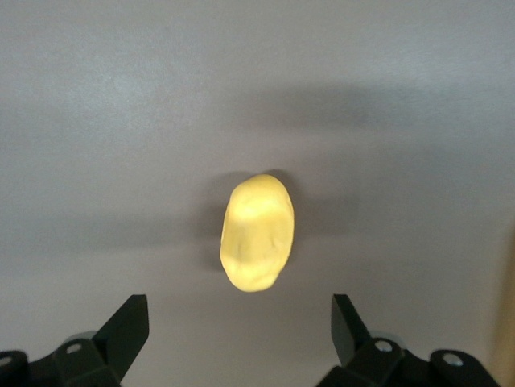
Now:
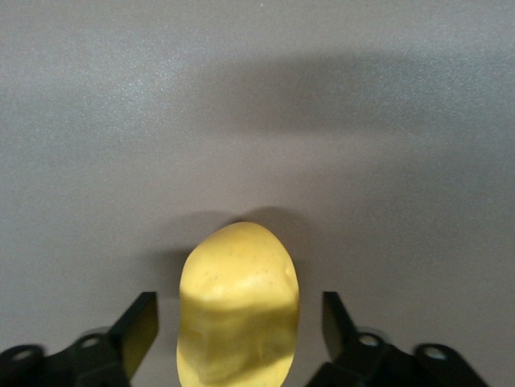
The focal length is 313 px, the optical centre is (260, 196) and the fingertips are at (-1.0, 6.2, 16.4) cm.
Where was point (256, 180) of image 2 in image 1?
[269, 153]
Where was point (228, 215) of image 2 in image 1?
[249, 173]
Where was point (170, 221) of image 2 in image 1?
[209, 179]
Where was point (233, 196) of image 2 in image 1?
[252, 162]
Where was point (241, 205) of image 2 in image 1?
[258, 168]
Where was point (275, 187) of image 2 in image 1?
[281, 158]
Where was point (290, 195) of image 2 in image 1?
[290, 163]
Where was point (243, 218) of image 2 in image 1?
[260, 173]
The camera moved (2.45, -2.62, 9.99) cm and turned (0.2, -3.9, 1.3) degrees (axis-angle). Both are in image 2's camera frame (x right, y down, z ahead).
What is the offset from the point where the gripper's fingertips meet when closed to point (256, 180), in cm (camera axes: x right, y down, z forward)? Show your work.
Same point in image 1: (269, 153)
Lens distortion: small
Corrected for the turn = (269, 153) rotated by (-0.2, 3.9, -1.3) degrees = (289, 153)
Disparity in x = 289 - 256 = 33 px
Pixels from centre = 289 - 260 = 29 px
Depth = (focal length * move right - pixels from centre * move ahead) / disparity = (313 * 2.45 - 29 * 9.99) / 33 = (766.85 - 289.71) / 33 = 477.14 / 33 = 14.5 cm
Right of the camera = (x - centre x) * depth / focal length = (256 - 260) * 14.5 / 313 = -0.2 cm
Down from the camera = (y - centre y) * depth / focal length = (180 - 196) * 14.5 / 313 = -0.7 cm
Offset = (right, down, depth) - fingertips = (-0.2, -0.7, 14.5) - (-1.0, 6.2, 16.4) = (0.8, -6.9, -1.9) cm
Between the fingers? no
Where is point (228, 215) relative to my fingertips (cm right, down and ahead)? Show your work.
Same point in image 1: (249, 173)
Lens distortion: small
Corrected for the turn = (249, 173) rotated by (-0.2, 3.9, -1.3) degrees = (270, 174)
Disparity in x = 270 - 228 = 42 px
Pixels from centre = 270 - 260 = 10 px
Depth = (focal length * move right - pixels from centre * move ahead) / disparity = (313 * 2.45 - 10 * 9.99) / 42 = (766.85 - 99.9) / 42 = 666.95 / 42 = 15.9 cm
Right of the camera = (x - centre x) * depth / focal length = (228 - 260) * 15.9 / 313 = -1.6 cm
Down from the camera = (y - centre y) * depth / focal length = (215 - 196) * 15.9 / 313 = 1.0 cm
Offset = (right, down, depth) - fingertips = (-1.6, 1.0, 15.9) - (-1.0, 6.2, 16.4) = (-0.6, -5.2, -0.5) cm
Between the fingers? no
